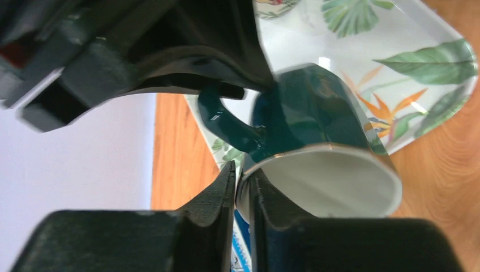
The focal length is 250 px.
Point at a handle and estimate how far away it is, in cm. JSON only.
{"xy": [232, 130], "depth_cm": 11.7}
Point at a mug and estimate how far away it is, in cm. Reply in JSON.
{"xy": [304, 141], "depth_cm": 11.2}
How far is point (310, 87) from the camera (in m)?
0.143
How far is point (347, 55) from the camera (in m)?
0.248
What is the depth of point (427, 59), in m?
0.203
